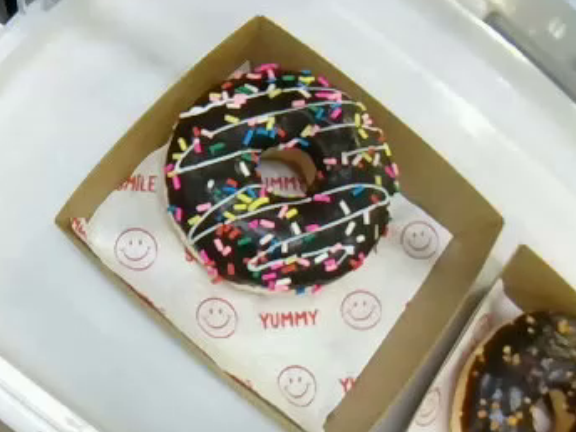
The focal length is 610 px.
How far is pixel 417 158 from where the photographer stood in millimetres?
261

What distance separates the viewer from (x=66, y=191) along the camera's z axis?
9.40 inches

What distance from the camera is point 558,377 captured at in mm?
244

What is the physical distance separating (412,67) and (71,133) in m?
0.172

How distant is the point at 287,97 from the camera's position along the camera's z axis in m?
0.238

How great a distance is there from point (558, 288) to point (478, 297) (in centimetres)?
3.9

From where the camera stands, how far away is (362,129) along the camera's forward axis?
0.242 metres

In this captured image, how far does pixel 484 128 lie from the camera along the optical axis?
30.9cm

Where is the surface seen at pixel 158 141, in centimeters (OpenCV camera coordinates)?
(-5.2, -3.1, 24.3)

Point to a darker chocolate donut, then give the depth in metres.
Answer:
(541,412), 0.254 metres

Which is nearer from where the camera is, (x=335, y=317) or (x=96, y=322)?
(x=96, y=322)

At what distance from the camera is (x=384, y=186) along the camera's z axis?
23.9 centimetres

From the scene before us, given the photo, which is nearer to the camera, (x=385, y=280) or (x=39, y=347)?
(x=39, y=347)

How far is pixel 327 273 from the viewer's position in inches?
9.08

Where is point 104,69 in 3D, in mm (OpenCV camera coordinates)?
(-80, -67, 258)

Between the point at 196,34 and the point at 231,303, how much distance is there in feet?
0.420

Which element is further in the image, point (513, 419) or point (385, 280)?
point (385, 280)

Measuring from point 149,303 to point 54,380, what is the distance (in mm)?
50
